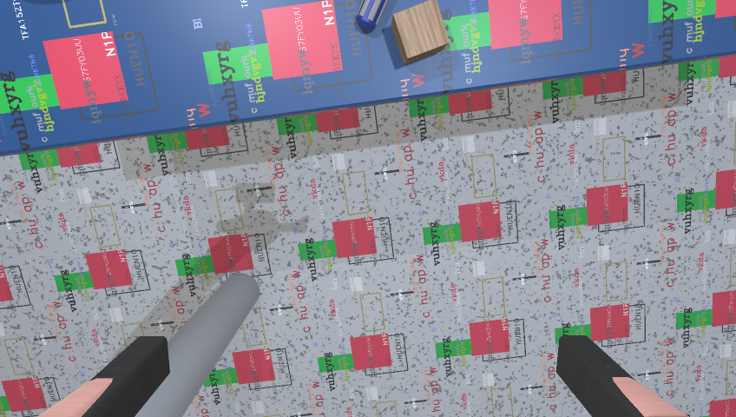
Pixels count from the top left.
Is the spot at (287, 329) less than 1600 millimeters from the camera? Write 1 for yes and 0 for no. 1
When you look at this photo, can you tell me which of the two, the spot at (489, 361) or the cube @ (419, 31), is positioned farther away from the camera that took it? That's the spot at (489, 361).
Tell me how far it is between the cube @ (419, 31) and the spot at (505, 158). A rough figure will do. Looks like 73 centimeters.
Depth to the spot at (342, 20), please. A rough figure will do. Around 29 centimeters.
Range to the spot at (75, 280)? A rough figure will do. Roughly 99 centimeters.
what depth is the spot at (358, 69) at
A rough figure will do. Looks like 29 centimeters.
